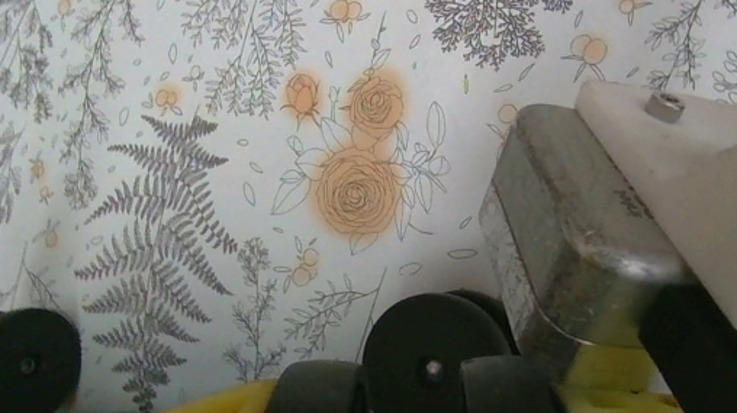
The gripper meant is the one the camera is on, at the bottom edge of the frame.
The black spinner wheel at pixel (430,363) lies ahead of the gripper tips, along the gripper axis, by 8.7 centimetres.
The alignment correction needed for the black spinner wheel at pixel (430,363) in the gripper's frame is 0.7 centimetres to the right and 7.0 centimetres down.
